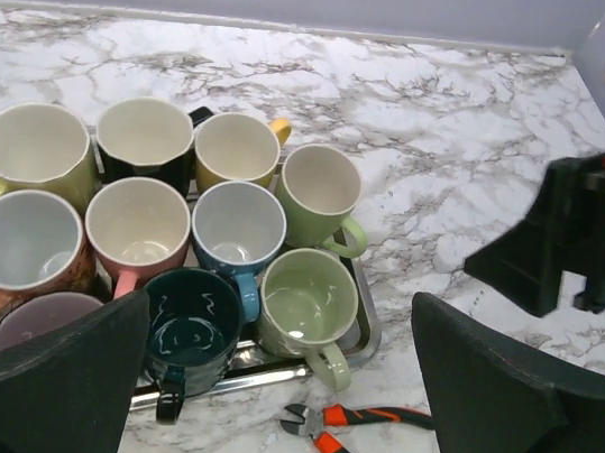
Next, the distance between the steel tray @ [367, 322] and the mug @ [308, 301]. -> That's roughly 68 mm.
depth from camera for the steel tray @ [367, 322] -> 470 mm, roughly.
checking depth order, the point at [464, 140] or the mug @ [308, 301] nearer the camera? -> Looks like the mug @ [308, 301].
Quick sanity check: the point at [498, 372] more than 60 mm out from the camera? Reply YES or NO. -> YES
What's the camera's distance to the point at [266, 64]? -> Somewhere near 628 mm.
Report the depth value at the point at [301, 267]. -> Roughly 422 mm.
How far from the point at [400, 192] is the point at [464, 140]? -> It's about 158 mm.
